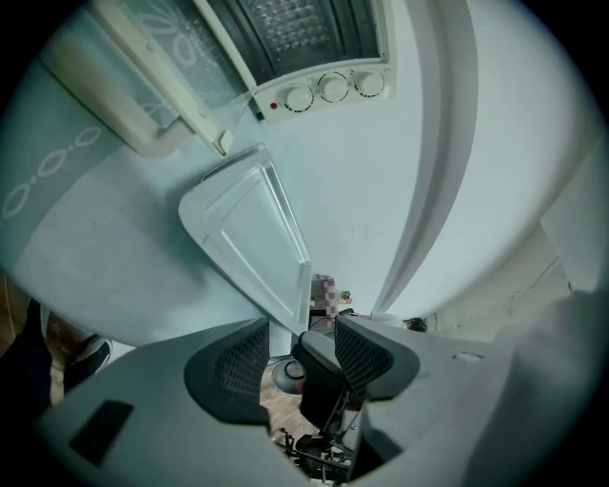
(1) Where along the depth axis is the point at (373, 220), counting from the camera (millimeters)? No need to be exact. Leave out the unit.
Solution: 841
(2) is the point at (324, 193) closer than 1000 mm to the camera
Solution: Yes
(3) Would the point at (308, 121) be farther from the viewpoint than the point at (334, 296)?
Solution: No
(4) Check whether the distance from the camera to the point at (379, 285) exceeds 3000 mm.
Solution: No
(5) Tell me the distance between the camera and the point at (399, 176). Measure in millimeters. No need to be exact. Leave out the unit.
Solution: 611
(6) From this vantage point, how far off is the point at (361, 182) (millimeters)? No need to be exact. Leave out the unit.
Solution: 658
